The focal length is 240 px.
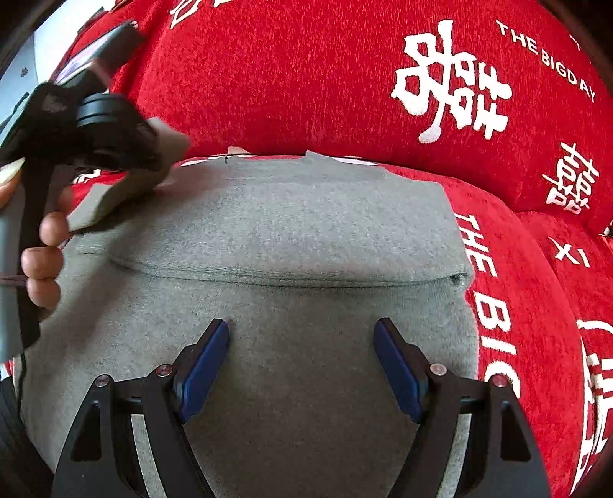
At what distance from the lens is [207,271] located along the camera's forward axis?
14.6 cm

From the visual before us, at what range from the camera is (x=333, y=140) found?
302mm

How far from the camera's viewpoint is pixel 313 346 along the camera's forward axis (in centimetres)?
11.4

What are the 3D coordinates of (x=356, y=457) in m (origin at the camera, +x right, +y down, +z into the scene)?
(0.024, 0.086, 0.075)

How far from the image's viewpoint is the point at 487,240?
0.179m

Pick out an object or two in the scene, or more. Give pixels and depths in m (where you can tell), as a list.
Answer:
- grey knit garment (299, 238): 0.163 m
- red sofa seat (529, 291)

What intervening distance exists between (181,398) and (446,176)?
0.388 m

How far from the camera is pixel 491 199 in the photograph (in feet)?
0.842

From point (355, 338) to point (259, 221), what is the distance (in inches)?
4.44

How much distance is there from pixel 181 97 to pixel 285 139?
19.7 centimetres

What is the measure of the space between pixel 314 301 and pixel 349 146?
0.863 feet

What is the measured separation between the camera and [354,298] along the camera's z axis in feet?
0.436

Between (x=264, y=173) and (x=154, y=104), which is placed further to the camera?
(x=154, y=104)

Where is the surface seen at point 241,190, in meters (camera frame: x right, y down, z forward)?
(-0.058, -0.070, 0.220)

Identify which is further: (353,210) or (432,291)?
(353,210)

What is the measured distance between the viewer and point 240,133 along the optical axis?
319mm

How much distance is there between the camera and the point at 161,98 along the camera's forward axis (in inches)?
11.31

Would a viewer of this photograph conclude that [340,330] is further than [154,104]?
No
